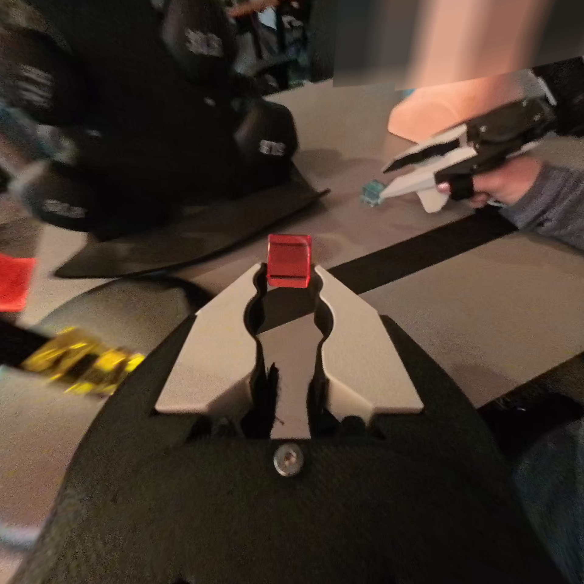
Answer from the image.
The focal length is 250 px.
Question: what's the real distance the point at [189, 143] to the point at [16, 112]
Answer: approx. 6.0 inches

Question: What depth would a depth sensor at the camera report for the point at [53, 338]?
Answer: approx. 5.3 inches

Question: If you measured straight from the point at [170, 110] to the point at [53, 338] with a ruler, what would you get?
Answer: approx. 10.7 inches

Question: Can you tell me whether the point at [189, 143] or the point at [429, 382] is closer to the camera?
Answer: the point at [429, 382]

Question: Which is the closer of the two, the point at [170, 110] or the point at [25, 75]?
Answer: the point at [25, 75]

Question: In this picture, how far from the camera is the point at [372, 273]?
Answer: approx. 11.6 inches

